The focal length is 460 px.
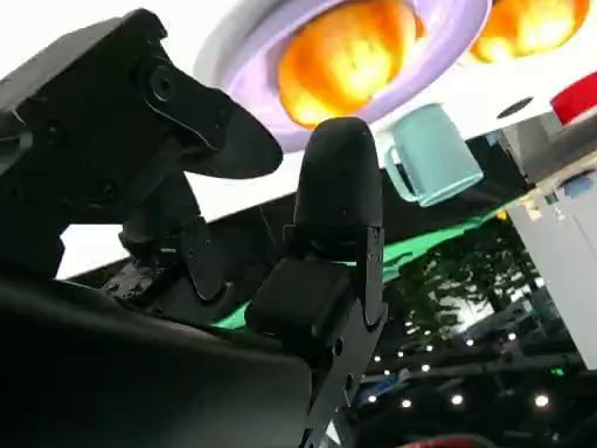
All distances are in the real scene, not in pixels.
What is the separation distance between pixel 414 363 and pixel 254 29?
4.655 m

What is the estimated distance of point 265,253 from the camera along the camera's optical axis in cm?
87.3

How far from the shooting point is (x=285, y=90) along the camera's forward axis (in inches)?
11.27

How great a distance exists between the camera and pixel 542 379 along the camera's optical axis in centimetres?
387.2

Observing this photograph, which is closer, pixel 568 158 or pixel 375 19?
pixel 375 19

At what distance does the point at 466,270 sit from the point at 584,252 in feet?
5.594

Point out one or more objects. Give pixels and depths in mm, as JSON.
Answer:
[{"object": "mug", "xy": [436, 156], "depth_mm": 494}, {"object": "plate", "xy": [460, 5], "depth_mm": 305}]

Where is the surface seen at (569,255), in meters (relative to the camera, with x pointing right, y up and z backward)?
(1.471, -0.171, -2.403)

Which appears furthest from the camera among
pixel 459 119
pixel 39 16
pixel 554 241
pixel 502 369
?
pixel 502 369

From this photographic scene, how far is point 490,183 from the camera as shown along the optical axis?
3.745 feet

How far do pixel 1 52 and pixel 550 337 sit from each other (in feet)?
14.829

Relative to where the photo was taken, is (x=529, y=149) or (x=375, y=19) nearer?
(x=375, y=19)

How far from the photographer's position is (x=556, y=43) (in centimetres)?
34.7

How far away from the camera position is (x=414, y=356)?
14.763ft

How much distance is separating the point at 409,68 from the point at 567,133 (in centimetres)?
197.7

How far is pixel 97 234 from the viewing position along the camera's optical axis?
17.74 inches

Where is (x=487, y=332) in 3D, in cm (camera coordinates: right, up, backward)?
(180.5, -103.9, -423.6)

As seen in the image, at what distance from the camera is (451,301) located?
410.7 centimetres
